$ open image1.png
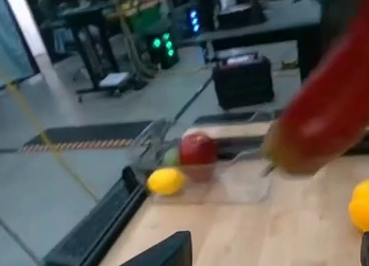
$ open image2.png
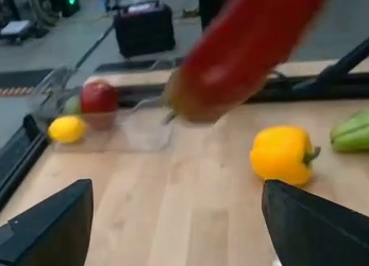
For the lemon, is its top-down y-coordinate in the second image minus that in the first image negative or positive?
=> Negative
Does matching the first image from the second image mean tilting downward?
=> No
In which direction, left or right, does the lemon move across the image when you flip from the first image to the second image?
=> Left
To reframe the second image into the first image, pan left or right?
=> Left
